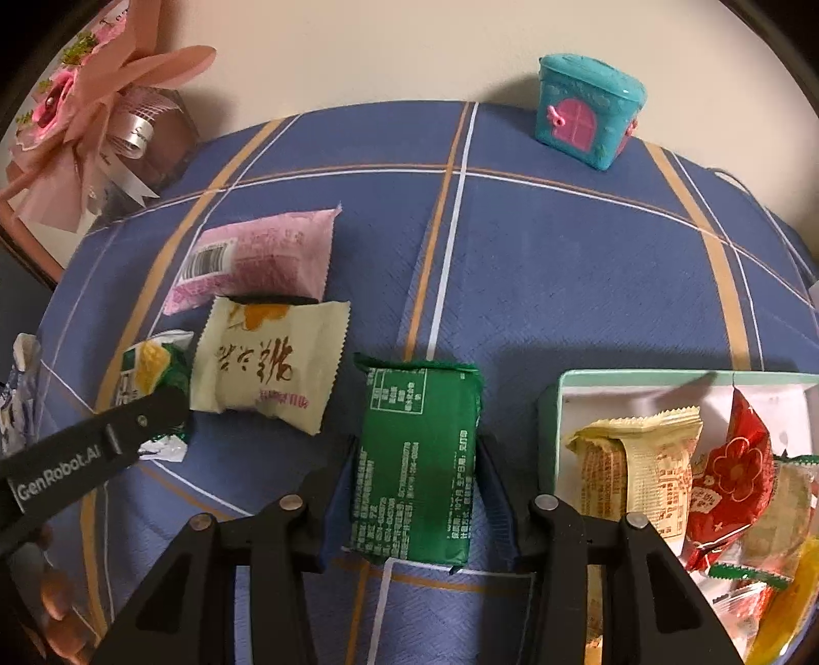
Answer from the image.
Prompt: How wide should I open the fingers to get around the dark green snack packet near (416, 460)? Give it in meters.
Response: 0.037 meters.

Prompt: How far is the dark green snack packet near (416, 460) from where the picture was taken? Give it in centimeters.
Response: 9.6 centimeters.

